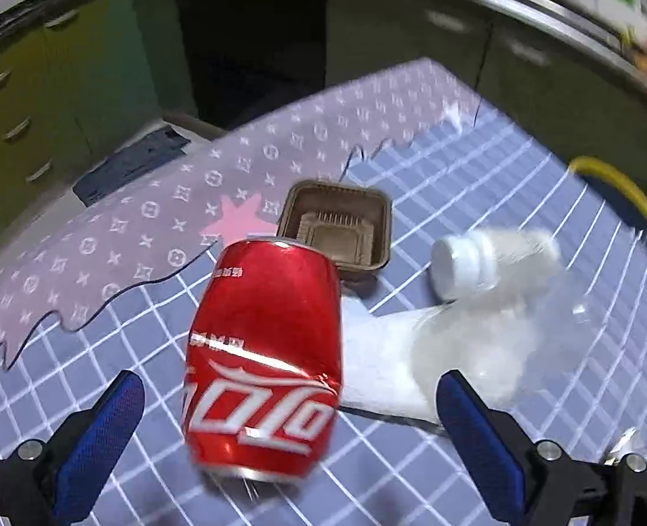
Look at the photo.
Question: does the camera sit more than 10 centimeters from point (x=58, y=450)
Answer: No

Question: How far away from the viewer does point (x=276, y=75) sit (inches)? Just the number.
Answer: 38.9

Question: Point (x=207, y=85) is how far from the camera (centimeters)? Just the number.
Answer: 118.0

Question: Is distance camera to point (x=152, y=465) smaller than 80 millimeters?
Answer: No

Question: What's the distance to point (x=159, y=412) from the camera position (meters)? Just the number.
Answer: 0.174

